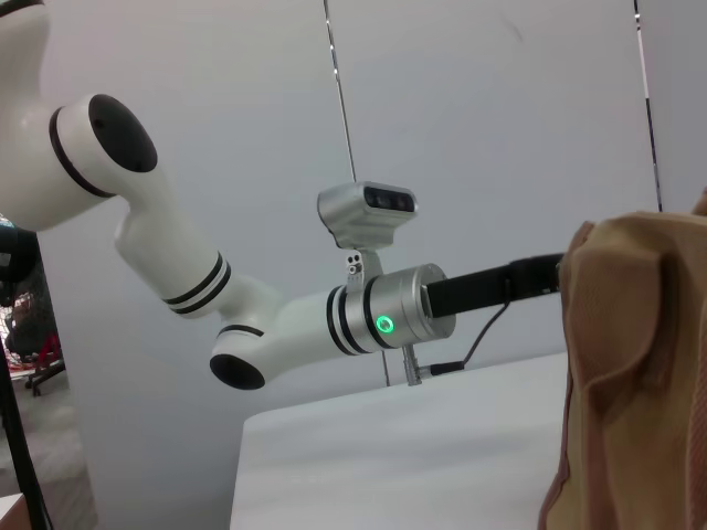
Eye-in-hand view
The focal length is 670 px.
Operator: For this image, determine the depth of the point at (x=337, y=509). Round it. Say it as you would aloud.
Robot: Fifty-six centimetres
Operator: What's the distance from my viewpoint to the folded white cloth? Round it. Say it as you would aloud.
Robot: Not in view
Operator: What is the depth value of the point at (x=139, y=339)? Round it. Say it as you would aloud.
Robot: Eighty-four centimetres
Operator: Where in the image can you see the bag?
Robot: (x=635, y=375)
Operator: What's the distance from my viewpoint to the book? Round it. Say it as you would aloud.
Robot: Book not found
